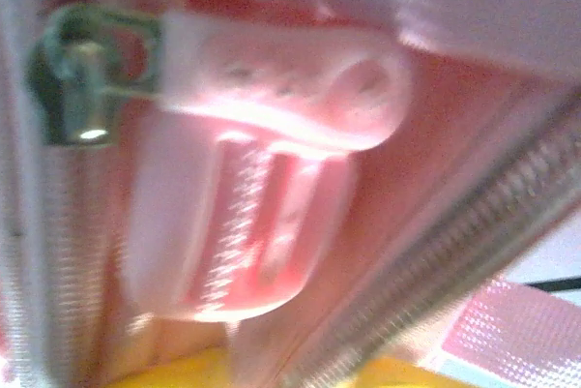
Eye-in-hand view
To slide the pink strap seen at x=515, y=331 toward the centre of the photo, which side of it should you push on, right or left?
=> right
If I poke the pink strap seen at x=515, y=331 on its left side, will it slide toward the centre of the photo?
=> no
Because of the bag seen at x=46, y=280, which side of the frame is the risky lane, left or right?
=> left
